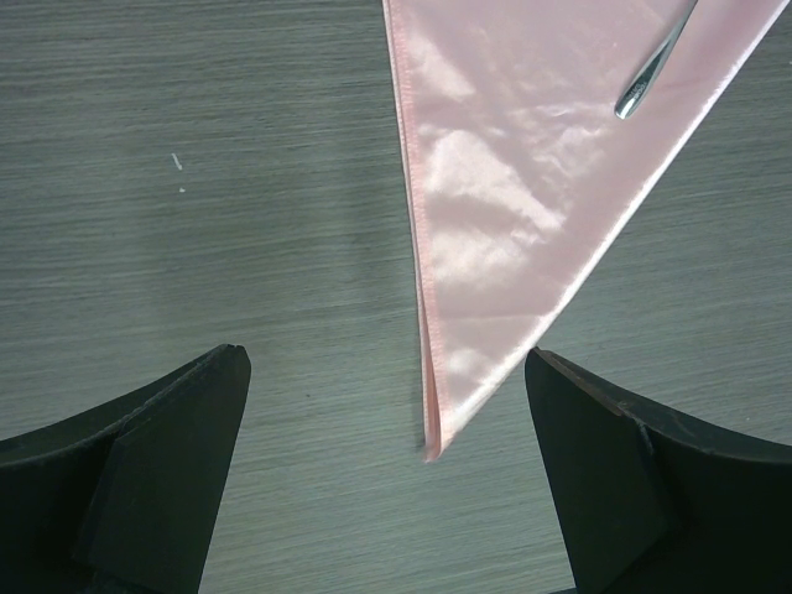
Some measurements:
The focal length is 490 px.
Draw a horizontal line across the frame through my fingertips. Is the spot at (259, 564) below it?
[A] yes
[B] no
A
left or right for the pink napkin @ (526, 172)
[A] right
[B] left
A
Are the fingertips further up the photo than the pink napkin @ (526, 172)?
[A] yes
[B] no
B
